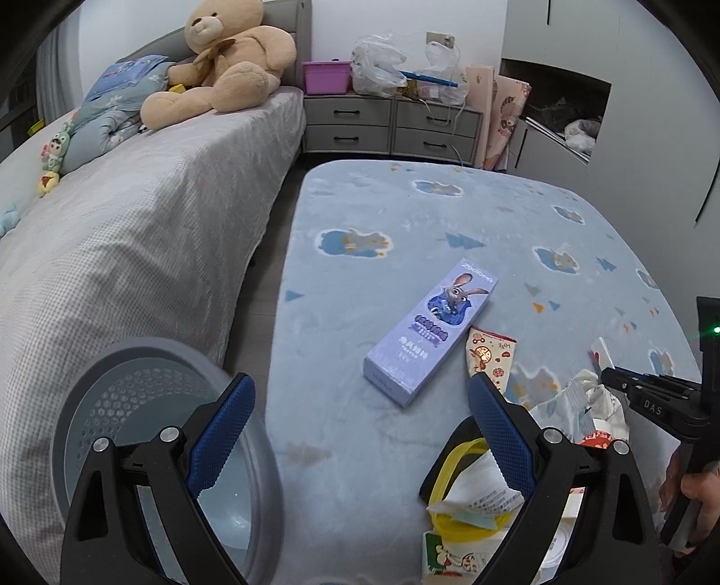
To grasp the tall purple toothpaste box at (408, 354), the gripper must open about 4.2 cm.
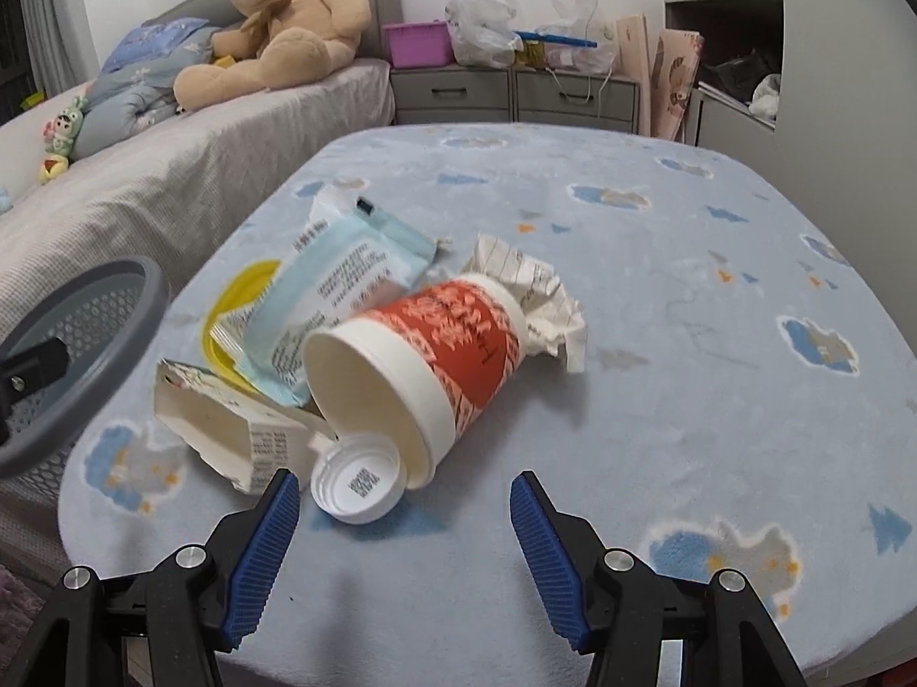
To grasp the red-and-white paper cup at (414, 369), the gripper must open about 5.9 cm.
